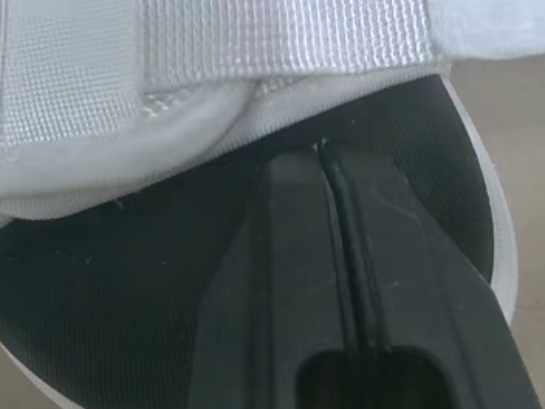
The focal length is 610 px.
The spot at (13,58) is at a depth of 9 centimetres.
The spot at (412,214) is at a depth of 7 centimetres.
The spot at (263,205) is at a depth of 8 centimetres.
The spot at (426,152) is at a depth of 10 centimetres.
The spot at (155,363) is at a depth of 10 centimetres.
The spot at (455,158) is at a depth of 10 centimetres.
